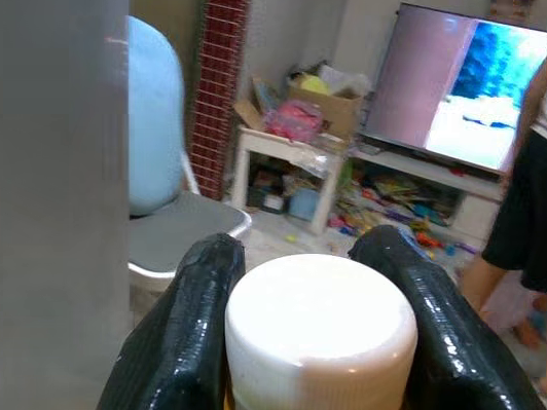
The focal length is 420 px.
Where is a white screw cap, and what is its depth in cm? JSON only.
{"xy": [321, 342], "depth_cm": 5.7}
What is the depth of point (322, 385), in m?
0.055
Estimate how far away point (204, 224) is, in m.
1.015
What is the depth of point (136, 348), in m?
0.061
